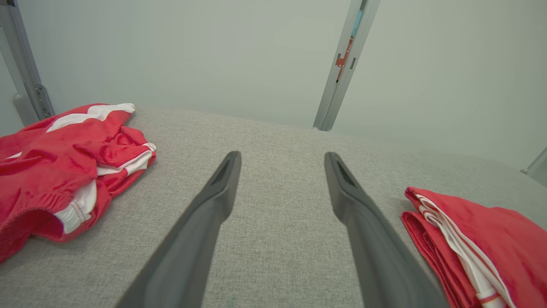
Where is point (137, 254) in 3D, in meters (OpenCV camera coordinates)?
(-0.116, 0.092, 0.174)

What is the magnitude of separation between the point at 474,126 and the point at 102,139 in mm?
1127

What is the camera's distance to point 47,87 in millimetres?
683

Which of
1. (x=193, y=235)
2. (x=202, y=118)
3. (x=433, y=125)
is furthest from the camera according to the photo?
(x=433, y=125)

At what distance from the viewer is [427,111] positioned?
2.442 ft

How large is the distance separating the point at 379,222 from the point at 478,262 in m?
0.230

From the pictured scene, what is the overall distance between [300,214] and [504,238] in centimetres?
23.5

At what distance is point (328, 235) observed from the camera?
0.724 ft

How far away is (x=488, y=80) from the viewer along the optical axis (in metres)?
0.688

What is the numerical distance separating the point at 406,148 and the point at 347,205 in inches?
18.98

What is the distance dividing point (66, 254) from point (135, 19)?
2.176 feet

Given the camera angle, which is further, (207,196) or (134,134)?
(134,134)

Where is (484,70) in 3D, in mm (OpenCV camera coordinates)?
(714, -259, 670)

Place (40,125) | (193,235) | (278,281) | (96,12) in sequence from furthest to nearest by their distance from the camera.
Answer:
(96,12) → (40,125) → (278,281) → (193,235)

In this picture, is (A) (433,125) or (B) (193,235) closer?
(B) (193,235)

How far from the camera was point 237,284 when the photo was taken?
0.558ft

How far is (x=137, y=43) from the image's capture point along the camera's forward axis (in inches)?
24.39

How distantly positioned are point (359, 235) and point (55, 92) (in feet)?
3.369

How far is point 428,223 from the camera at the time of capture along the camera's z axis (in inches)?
9.29

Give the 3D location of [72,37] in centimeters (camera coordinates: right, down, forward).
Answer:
(-61.3, -33.4, 60.4)

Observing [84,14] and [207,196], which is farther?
[84,14]

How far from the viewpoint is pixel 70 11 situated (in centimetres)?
56.5

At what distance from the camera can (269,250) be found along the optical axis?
197mm
